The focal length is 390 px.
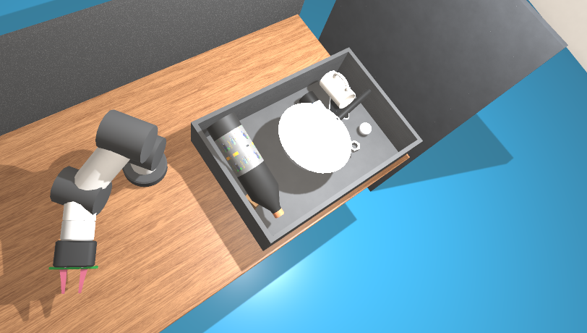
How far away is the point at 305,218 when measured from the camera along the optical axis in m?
1.065

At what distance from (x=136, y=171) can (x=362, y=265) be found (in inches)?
50.00

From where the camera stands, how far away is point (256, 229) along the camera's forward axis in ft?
3.516

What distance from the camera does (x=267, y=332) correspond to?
174.2 cm

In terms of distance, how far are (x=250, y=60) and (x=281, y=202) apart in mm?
516

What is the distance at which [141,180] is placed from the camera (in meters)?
1.081

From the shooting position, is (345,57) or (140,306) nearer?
(140,306)

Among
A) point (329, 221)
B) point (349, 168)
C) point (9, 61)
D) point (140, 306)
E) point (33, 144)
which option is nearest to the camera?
point (9, 61)

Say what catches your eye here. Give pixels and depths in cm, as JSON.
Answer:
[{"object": "ball", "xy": [365, 129], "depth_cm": 131.5}, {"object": "bottle", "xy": [246, 163], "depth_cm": 104.3}, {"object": "pan", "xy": [316, 136], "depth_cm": 122.7}, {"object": "mug", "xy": [337, 88], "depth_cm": 125.5}]

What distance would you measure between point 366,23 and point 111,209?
114.4 cm

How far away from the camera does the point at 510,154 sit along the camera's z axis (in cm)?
246.0

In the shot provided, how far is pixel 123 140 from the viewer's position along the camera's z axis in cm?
83.7

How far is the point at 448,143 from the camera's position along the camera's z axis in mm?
2375

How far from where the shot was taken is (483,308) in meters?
2.033

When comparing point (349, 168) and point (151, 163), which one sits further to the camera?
point (349, 168)

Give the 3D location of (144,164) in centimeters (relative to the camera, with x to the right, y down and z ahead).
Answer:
(-37.4, -0.5, 98.0)

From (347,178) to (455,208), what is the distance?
121.6cm

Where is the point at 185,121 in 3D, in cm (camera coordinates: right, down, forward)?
(-33.6, -14.0, 121.5)
